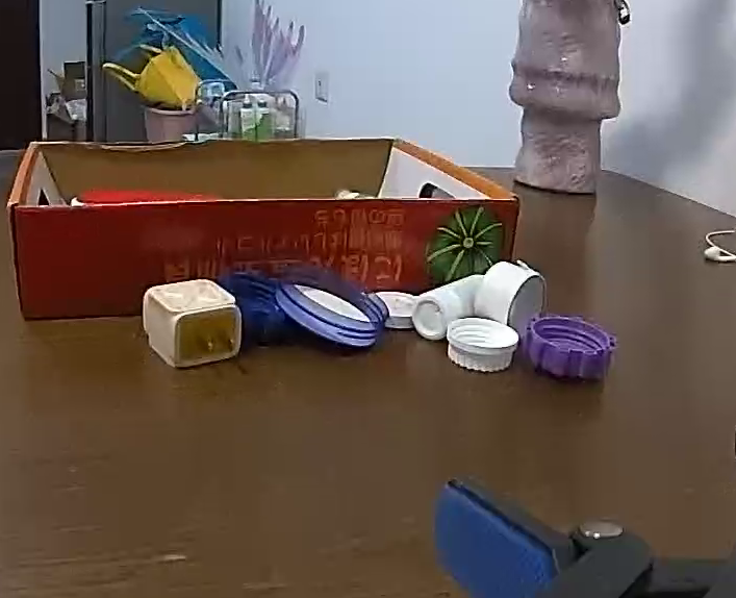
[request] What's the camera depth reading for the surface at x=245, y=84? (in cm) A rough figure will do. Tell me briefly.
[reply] It's roughly 287 centimeters from the lens.
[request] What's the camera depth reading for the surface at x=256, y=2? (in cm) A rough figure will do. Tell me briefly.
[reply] It's roughly 270 centimeters from the lens.
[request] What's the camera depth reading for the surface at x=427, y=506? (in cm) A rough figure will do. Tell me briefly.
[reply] It's roughly 31 centimeters from the lens.
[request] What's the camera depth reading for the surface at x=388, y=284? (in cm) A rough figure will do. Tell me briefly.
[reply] It's roughly 51 centimeters from the lens.
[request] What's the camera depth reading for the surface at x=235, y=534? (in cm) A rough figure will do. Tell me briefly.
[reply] It's roughly 28 centimeters from the lens.
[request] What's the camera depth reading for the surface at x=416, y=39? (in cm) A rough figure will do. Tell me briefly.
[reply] It's roughly 167 centimeters from the lens.
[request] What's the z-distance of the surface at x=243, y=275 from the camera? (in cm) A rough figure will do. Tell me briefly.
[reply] 46 centimeters.
